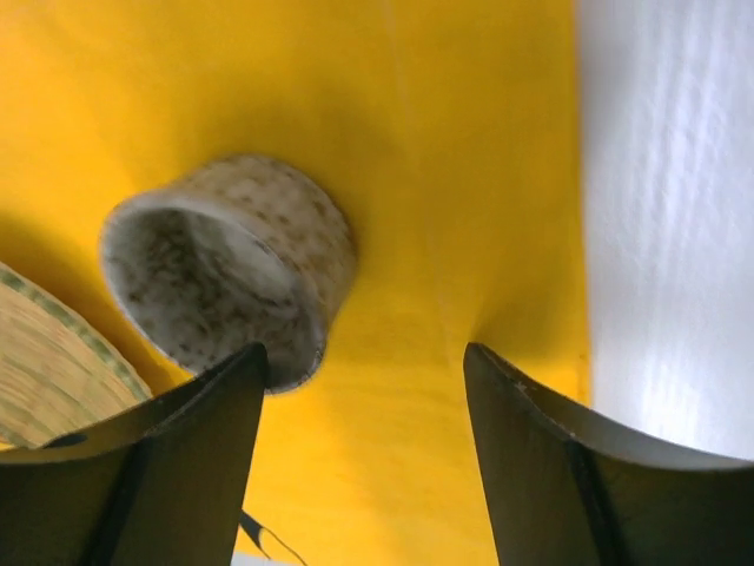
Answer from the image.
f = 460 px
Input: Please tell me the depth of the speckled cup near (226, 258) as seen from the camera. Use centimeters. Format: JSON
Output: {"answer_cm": 14.6}
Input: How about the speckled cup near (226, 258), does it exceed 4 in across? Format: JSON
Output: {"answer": false}
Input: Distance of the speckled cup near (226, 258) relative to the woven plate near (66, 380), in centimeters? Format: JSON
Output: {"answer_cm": 17.9}
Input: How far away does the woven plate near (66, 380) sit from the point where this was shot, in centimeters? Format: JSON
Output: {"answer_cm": 25.6}
